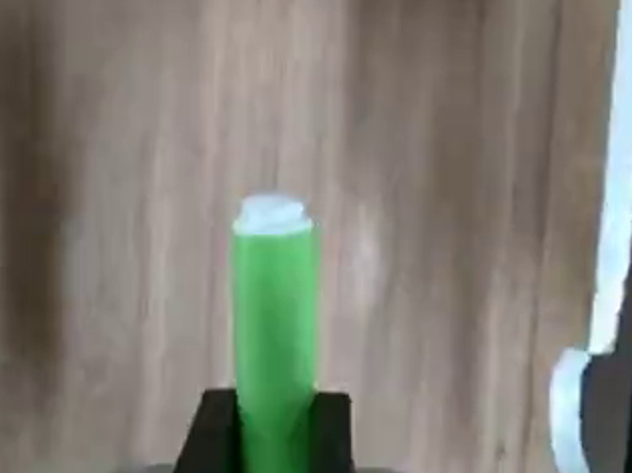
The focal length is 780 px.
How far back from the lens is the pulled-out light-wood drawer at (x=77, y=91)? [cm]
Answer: 22.5
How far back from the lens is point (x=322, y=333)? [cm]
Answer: 24.9
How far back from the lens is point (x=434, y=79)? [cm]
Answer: 23.0
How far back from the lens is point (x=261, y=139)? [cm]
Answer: 23.2
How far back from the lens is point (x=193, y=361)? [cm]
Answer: 24.9
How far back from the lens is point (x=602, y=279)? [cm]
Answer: 19.2
